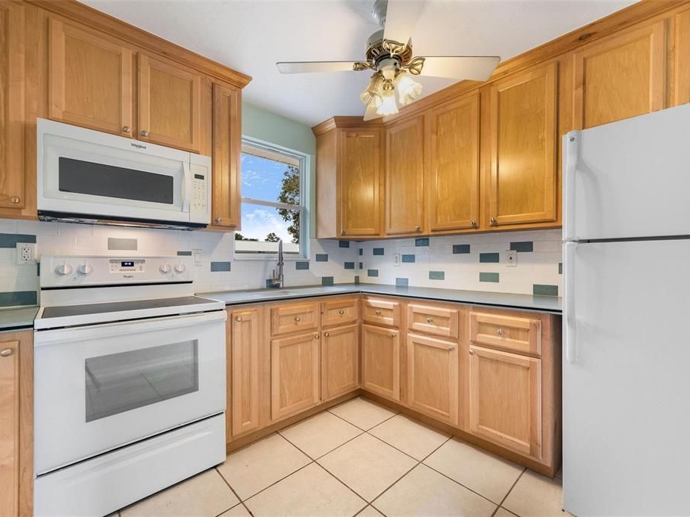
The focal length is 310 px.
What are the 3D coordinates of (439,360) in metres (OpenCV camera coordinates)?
(0.64, 0.69, 2.12)

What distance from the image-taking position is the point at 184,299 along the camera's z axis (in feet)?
6.52

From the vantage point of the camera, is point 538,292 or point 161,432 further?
point 538,292

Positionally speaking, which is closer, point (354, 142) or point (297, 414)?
point (297, 414)

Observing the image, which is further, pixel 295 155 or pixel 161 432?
pixel 295 155

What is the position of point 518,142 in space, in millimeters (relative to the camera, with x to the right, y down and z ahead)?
(1128, -753, 2029)

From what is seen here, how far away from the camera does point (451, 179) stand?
93.7 inches

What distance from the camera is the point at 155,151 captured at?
1.83 meters

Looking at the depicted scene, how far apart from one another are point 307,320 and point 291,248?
981 mm

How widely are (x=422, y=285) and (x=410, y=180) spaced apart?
98cm

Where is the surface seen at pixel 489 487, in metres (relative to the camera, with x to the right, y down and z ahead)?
(0.76, 1.19, 1.63)

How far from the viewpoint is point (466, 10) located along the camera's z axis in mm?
1593

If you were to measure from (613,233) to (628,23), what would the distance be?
1245 millimetres

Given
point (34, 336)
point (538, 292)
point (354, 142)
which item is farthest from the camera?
point (354, 142)

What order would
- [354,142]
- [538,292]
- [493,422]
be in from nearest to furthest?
[493,422]
[538,292]
[354,142]

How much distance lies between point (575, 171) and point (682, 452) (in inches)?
44.1

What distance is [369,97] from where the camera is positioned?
5.31 ft

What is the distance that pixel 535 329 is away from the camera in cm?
169

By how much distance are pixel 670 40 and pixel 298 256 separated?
2.76 metres

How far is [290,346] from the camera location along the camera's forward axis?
221 cm

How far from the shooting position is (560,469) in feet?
5.67

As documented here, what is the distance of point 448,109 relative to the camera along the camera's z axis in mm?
2371

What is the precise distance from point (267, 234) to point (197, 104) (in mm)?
1181
